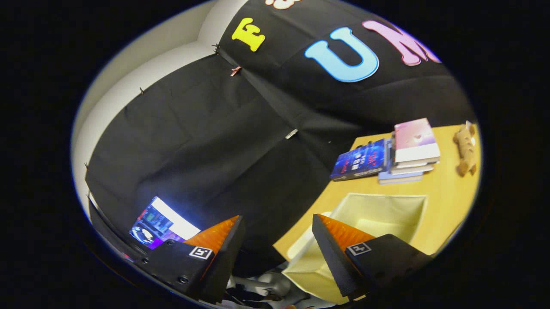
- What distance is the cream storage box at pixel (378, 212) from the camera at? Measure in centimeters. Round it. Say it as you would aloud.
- twenty-six centimetres
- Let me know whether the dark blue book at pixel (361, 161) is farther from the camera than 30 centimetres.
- yes
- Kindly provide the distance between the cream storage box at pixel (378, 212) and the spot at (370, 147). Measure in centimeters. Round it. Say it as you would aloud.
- thirty-seven centimetres
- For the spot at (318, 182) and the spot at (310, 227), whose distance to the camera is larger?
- the spot at (318, 182)
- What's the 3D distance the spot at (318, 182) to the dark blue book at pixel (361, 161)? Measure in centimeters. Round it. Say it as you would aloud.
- fifty-eight centimetres
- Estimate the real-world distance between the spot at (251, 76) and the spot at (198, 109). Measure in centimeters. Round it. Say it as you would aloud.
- forty-eight centimetres
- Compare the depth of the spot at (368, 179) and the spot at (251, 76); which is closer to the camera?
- the spot at (368, 179)
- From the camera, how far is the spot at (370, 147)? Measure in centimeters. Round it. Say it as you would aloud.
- fifty-two centimetres
